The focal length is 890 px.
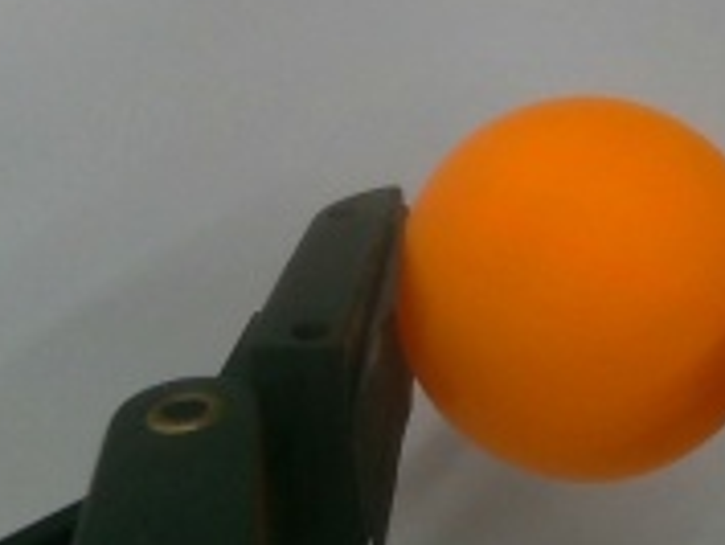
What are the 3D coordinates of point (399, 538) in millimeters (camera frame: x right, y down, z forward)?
(6, 39, 134)

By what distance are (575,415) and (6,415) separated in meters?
0.099

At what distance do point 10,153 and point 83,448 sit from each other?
5.6 centimetres

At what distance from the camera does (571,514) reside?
0.135m

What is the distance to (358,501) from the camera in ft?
0.247

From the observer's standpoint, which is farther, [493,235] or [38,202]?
[38,202]

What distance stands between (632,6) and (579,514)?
4.32 inches

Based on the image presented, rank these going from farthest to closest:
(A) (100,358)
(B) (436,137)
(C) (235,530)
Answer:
(B) (436,137), (A) (100,358), (C) (235,530)

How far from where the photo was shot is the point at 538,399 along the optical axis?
71mm

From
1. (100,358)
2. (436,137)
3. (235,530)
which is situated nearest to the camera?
(235,530)

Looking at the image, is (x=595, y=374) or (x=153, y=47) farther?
(x=153, y=47)

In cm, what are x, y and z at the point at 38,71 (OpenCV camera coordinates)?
(-5.9, -3.7, 17.2)

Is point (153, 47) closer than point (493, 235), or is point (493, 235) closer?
point (493, 235)

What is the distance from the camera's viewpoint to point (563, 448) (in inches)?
2.95

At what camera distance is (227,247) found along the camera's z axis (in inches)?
6.13

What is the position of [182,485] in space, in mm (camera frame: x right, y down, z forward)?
(-12, 14, 64)

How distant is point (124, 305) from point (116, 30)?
0.193 feet

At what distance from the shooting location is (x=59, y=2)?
7.06 inches

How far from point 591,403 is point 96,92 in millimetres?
128

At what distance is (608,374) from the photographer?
6.9 centimetres

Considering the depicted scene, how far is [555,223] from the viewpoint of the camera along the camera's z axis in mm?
67

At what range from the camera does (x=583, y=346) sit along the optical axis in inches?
2.66

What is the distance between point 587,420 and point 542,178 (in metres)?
0.020
